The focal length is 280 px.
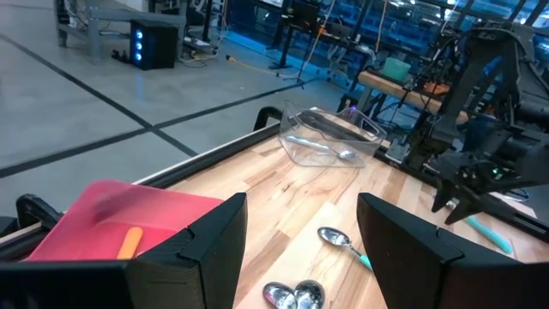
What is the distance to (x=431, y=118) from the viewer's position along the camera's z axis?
2.467ft

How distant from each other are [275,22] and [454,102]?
4.726 m

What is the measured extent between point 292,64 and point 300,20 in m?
1.402

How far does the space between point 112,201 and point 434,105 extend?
2025 mm

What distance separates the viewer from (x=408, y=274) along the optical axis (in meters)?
0.073

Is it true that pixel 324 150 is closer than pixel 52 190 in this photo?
Yes

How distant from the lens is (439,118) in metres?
0.717

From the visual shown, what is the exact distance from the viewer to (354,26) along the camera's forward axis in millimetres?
3744

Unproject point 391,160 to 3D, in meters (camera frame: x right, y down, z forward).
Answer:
(0.337, 0.008, 0.817)

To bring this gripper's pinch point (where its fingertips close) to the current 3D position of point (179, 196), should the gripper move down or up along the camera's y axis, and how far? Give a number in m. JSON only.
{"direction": "down", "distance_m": 0.036}

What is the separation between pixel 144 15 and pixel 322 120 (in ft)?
10.030

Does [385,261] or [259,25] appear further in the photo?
[259,25]

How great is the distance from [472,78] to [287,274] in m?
0.635

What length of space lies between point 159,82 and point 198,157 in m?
2.740

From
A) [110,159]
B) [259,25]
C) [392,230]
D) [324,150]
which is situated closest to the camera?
[392,230]

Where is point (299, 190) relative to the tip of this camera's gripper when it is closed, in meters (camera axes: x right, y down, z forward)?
(0.038, 0.052, 0.480)

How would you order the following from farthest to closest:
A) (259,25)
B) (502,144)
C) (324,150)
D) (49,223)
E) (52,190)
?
1. (259,25)
2. (52,190)
3. (324,150)
4. (502,144)
5. (49,223)

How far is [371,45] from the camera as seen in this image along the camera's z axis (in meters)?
3.825

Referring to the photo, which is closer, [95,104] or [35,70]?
[95,104]

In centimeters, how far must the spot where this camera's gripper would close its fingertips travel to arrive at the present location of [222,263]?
4.4

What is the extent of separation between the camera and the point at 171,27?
3.113m

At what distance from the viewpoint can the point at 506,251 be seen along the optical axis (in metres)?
0.599

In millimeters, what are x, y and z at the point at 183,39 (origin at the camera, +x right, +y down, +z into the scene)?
(-1208, -1506, 3546)

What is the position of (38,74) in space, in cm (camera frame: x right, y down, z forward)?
(-211.6, -73.5, 243.3)

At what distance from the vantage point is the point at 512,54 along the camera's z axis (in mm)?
539

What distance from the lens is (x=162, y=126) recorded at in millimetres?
2237

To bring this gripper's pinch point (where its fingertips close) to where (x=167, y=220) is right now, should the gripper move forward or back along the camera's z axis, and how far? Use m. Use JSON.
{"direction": "forward", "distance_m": 0.296}
